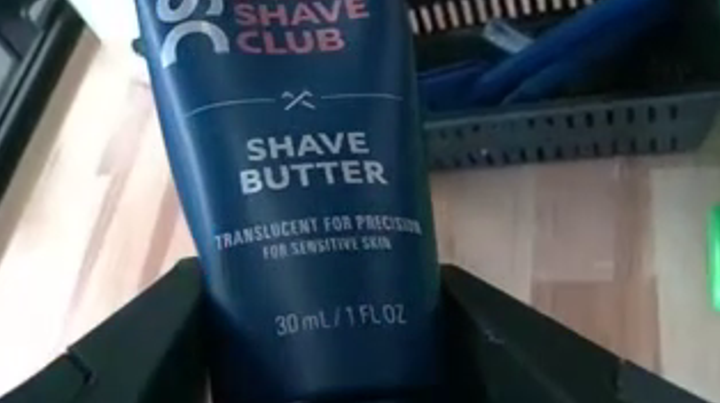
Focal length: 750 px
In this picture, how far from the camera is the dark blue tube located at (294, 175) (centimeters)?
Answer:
about 9.1 centimeters
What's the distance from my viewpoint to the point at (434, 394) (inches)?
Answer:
about 3.6 inches
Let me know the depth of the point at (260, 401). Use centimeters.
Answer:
about 8.8 centimeters
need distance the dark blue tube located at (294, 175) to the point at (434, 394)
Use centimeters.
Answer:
about 3.1 centimeters
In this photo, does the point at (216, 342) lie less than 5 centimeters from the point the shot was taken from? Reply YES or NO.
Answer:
NO
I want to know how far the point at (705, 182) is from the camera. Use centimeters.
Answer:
about 31.0 centimeters
